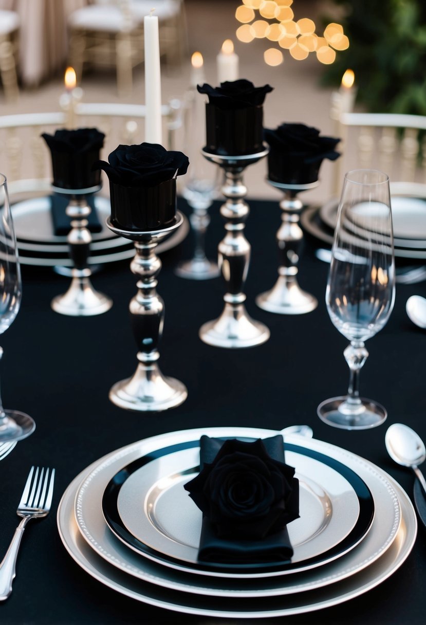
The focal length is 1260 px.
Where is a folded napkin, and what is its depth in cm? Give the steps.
Position in the image: (244, 500)
Edge pixels: (240, 440), (249, 563)
Size in pixels = √((249 - 240)² + (563 - 440)²) = 123 px
Real size ≈ 10.4 cm
Distance from the camera = focal length · real size / size in pixels = 1260 · 10.4 / 123 = 106.5 cm
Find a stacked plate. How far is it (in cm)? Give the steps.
Position in the image: (165, 530)
Edge pixels: (57, 522), (414, 537)
Size in pixels = √((414 - 57)² + (537 - 522)²) = 357 px
Real size ≈ 31.3 cm
Distance from the camera = focal length · real size / size in pixels = 1260 · 31.3 / 357 = 110.5 cm
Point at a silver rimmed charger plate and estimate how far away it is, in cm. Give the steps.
Position in the image: (257, 601)
Edge pixels: (80, 564), (410, 551)
Size in pixels = √((410 - 80)² + (564 - 551)²) = 330 px
Real size ≈ 27.8 cm
Distance from the camera = focal length · real size / size in pixels = 1260 · 27.8 / 330 = 106.1 cm
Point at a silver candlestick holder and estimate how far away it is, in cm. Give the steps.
Position in the image: (235, 260)
Edge pixels: (235, 158), (235, 347)
Size in pixels = 347 - 158 = 189 px
Real size ≈ 23.2 cm
Distance from the camera = focal length · real size / size in pixels = 1260 · 23.2 / 189 = 154.7 cm
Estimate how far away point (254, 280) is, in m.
1.74
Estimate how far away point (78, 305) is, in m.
1.62
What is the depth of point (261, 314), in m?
1.62
